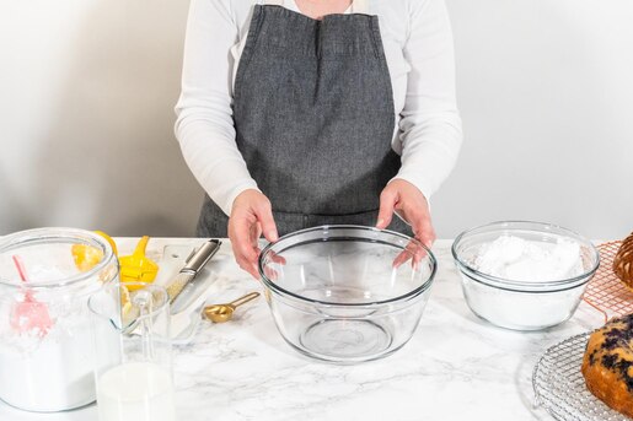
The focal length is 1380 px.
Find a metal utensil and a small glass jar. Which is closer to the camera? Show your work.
Metal utensil: pixel (192, 268), depth: about 212.5 cm
Small glass jar: pixel (41, 314), depth: about 176.4 cm
Compare the depths: 176.4 < 212.5
Closer: small glass jar
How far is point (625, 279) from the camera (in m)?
2.133
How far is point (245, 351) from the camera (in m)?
1.955
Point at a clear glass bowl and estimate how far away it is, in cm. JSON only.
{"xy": [347, 290], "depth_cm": 209.0}
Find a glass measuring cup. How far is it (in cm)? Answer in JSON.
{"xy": [134, 368], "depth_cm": 176.1}
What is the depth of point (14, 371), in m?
1.785
